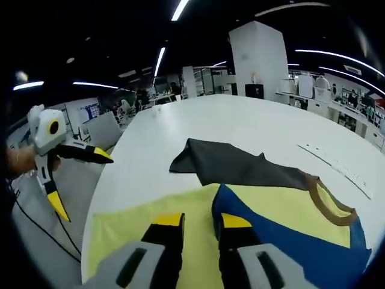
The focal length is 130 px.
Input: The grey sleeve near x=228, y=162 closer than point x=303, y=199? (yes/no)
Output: no
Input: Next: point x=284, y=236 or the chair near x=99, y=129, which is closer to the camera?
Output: point x=284, y=236
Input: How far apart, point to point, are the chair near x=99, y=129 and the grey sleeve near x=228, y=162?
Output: 174.3 cm
